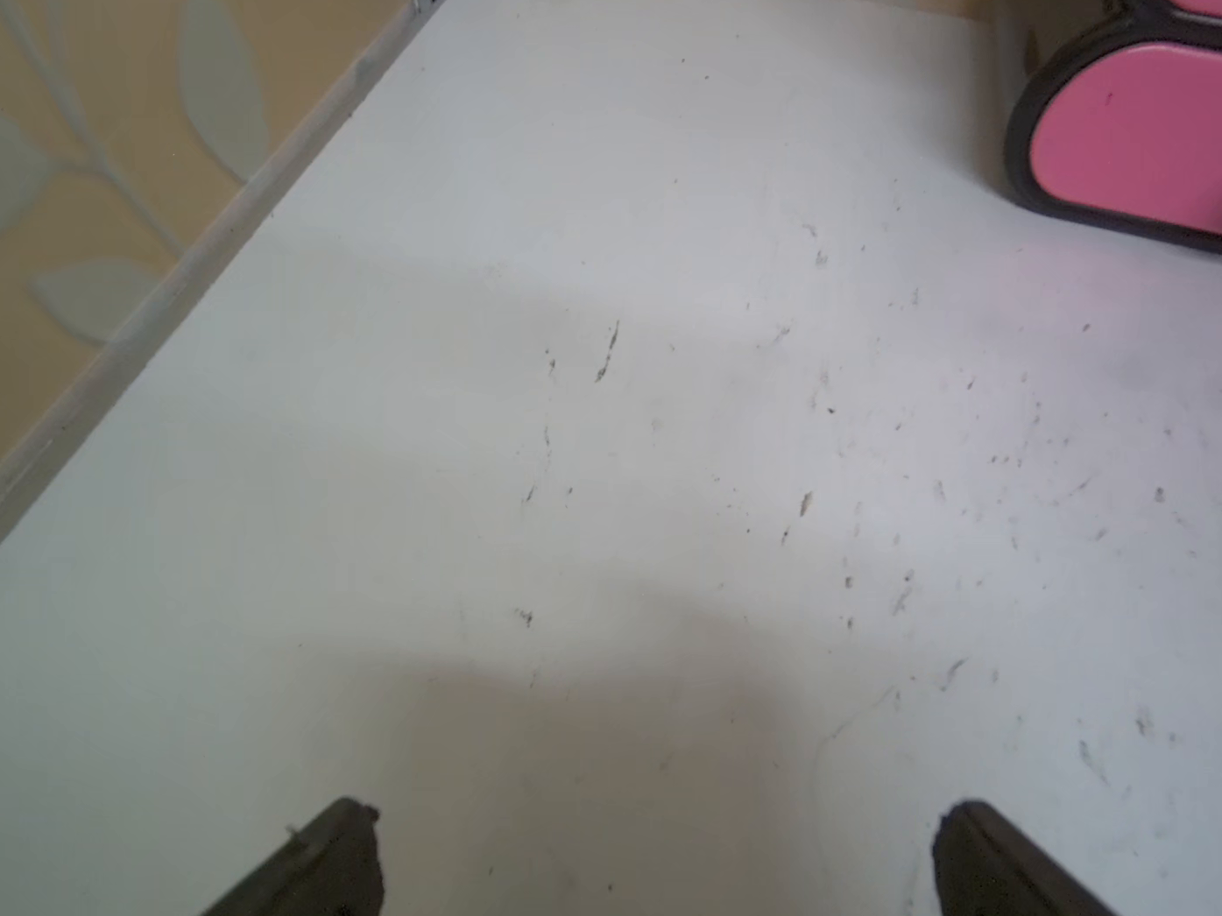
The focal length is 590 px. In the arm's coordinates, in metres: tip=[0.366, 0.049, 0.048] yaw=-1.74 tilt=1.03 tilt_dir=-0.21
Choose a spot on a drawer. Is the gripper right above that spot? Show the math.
Drawer: pixel (1169, 133)
Going straight down, the gripper lands at: (650, 843)
Offset right in the picture ≈ 0.172 m
Offset up in the picture ≈ 0.196 m
Picture right, in the arm's axes = (cos(yaw), sin(yaw)) = (cos(-1.74), sin(-1.74)) = (-0.168, -0.986)
Picture up, in the arm's axes = (-sin(yaw), cos(yaw)) = (0.986, -0.168)
Move = offset right × picture right + offset up × picture up = 0.172 × (-0.168, -0.986) + 0.196 × (0.986, -0.168) = (0.164, -0.203) m
New position = tip + move = (0.366, 0.049) + (0.164, -0.203) = (0.530, -0.154) m
Distance to move = √(0.164² + (-0.203)²) = 0.261 m
Lined up (within 0.02 m)? 0.261 ≥ 0.02, so no
